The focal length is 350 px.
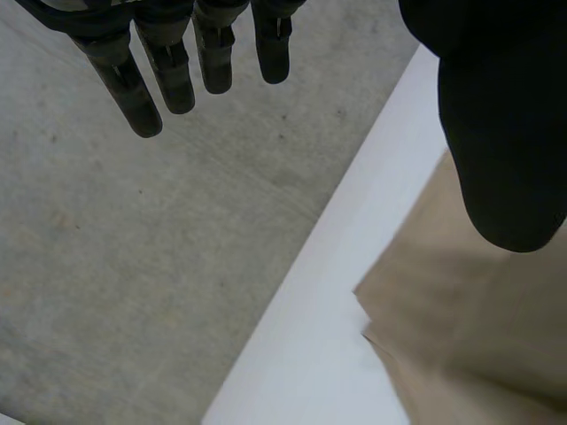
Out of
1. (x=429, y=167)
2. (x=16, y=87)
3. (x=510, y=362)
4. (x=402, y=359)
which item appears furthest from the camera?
(x=16, y=87)

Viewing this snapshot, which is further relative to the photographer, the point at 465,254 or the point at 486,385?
the point at 465,254

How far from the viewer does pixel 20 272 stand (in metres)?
0.593

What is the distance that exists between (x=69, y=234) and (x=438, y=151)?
1.985ft

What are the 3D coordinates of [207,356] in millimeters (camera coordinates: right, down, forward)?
(-146, 269, 661)

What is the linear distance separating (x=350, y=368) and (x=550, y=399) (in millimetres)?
174

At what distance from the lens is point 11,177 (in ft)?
1.938

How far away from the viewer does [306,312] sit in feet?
1.591

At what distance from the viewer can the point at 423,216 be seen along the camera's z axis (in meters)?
0.355

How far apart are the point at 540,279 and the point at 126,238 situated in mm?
612

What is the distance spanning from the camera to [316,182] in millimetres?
712

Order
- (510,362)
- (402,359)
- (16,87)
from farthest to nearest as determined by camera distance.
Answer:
(16,87)
(402,359)
(510,362)

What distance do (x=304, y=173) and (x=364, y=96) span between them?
0.704 ft

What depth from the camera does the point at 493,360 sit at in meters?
0.204

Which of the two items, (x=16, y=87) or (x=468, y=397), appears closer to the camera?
(x=468, y=397)

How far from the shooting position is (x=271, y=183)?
2.268 feet

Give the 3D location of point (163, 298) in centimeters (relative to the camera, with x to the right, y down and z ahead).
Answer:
(-22.5, 15.5, 64.4)

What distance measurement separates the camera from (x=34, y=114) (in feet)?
1.967

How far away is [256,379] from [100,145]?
482 mm

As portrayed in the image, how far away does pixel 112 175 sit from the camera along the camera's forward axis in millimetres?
627

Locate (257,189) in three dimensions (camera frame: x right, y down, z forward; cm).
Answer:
(-5.3, -5.0, 68.5)

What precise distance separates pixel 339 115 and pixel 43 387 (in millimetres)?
747

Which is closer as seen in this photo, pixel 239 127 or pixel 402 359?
pixel 402 359
